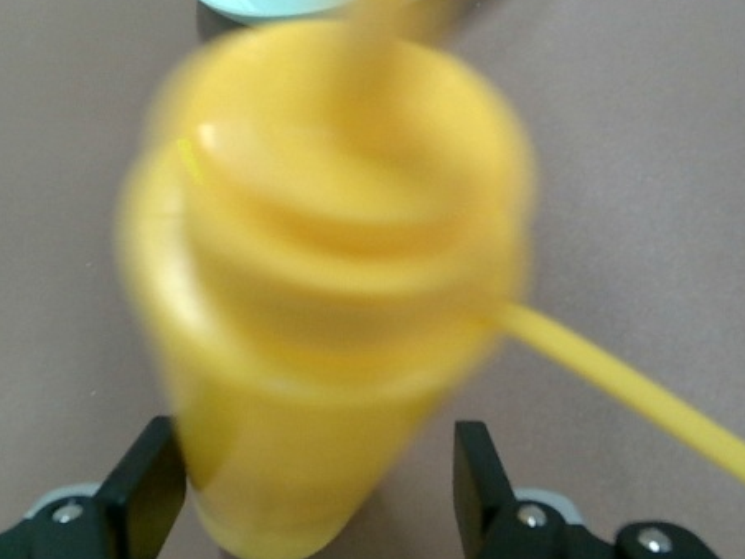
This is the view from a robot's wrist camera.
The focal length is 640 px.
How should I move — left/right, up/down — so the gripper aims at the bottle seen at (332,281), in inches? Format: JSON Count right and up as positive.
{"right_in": 0.1, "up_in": 1.9}
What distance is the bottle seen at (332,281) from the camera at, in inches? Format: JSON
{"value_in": 5.3}
